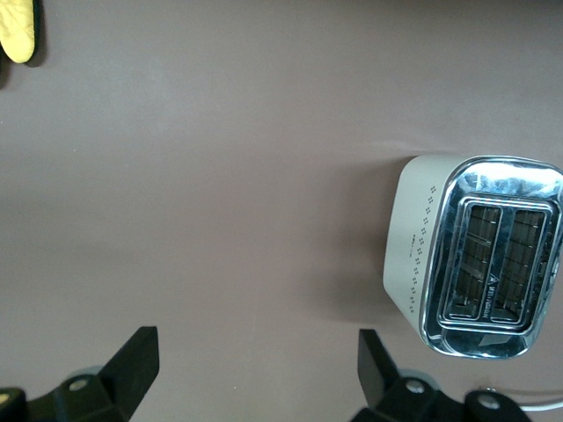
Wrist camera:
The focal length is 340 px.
1. Which one's further back, the point at <53, 66> or the point at <474, 228>?
I think the point at <53, 66>.
2. Estimate the real-world distance between the toaster located at <418, 247> and the point at <543, 264>. [mm]
141 millimetres or so.
3. What is the direct line distance between the point at <489, 174> and the point at <53, 66> in mm?
Around 628 millimetres, point to point.
4. What's the camera's distance to the toaster located at <418, 247> in mm?
The depth is 434 millimetres.
